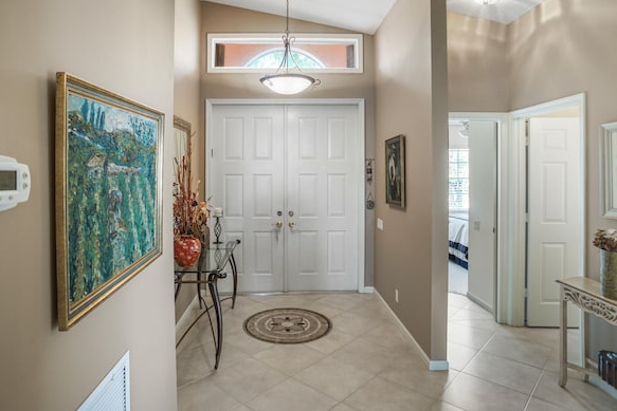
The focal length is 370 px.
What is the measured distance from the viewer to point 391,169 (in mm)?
3731

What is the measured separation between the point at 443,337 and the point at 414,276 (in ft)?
1.79

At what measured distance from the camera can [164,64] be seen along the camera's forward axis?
1880 millimetres

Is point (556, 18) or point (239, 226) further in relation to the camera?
point (239, 226)

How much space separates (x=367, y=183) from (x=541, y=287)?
2.09 meters

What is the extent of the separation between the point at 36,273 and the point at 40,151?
0.29 meters

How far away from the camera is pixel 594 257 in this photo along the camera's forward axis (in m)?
2.59

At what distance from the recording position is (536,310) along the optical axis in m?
3.52

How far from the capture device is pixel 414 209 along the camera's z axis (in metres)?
3.10

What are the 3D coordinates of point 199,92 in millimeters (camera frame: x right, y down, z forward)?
(-1275, -1328, 4377)

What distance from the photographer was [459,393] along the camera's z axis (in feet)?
8.01

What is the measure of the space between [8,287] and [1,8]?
1.92 feet

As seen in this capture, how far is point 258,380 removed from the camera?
2.64 meters

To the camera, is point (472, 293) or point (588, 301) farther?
point (472, 293)

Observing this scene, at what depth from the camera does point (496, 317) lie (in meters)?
3.67

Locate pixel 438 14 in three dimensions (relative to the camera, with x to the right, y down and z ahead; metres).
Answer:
(0.95, -1.40, 2.67)

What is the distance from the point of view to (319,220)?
4608 millimetres

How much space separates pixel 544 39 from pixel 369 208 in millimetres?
2381

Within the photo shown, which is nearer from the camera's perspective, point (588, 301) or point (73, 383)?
point (73, 383)

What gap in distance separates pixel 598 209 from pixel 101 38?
3.05 metres

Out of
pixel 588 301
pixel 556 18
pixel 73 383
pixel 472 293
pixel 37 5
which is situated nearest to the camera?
pixel 37 5

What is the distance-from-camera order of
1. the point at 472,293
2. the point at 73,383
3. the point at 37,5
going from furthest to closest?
the point at 472,293 > the point at 73,383 > the point at 37,5

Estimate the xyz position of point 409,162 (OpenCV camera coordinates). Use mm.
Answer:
(882, -380, 3220)
